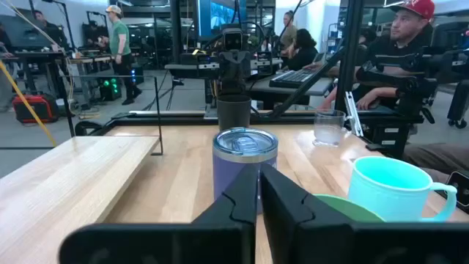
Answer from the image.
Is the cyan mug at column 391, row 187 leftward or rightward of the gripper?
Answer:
right
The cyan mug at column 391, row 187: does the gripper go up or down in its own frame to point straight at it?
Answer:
down
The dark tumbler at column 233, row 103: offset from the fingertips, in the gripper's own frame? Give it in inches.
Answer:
left: 0.7 in; down: 2.0 in; forward: 14.8 in
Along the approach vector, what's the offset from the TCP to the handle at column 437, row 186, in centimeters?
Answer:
15.1 cm
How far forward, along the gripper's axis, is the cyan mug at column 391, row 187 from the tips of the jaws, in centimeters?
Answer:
13.2 cm
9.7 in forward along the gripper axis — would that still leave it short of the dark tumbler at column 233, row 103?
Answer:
yes
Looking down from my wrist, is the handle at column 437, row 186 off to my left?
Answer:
no
